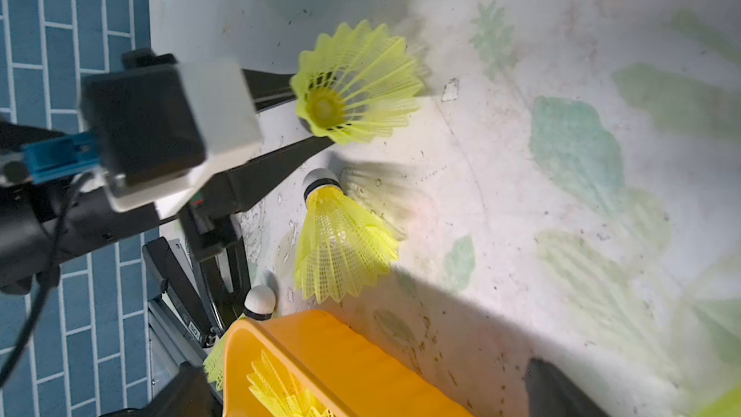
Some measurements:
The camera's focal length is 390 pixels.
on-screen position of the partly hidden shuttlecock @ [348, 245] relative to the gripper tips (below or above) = above
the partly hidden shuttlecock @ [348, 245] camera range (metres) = 0.255
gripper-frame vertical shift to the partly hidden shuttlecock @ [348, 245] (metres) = down 0.074
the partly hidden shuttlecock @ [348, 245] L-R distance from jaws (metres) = left 0.005
